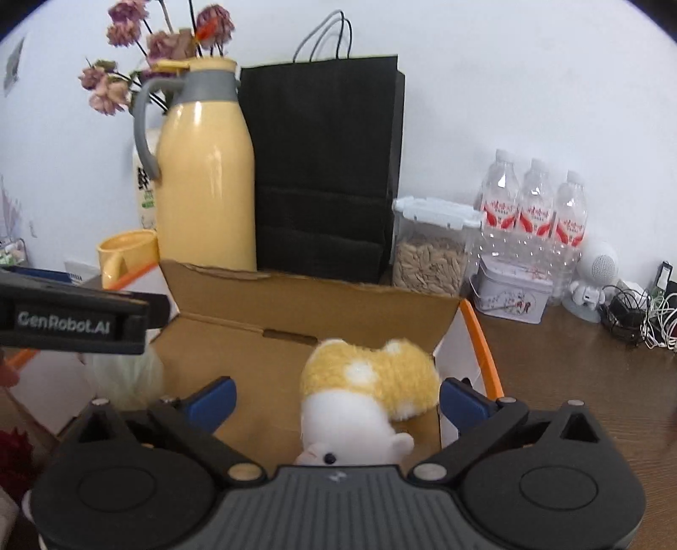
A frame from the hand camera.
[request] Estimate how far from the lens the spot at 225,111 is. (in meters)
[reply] 0.307
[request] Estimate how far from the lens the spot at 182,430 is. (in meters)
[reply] 0.069
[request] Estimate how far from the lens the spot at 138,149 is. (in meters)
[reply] 0.269
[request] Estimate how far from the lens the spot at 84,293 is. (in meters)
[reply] 0.092
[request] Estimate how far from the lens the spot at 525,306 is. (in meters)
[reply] 0.377
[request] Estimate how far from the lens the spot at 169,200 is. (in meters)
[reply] 0.323
